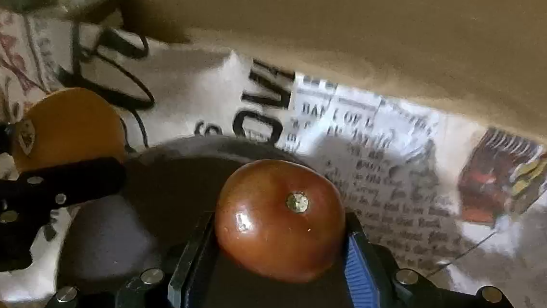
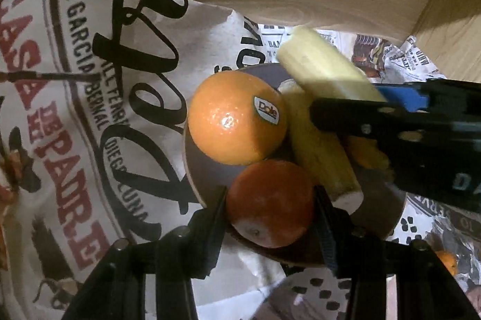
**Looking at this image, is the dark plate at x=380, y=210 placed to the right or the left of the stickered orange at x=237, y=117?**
Right

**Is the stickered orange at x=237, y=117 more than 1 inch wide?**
Yes

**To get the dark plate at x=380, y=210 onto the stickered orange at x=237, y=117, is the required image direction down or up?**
Up

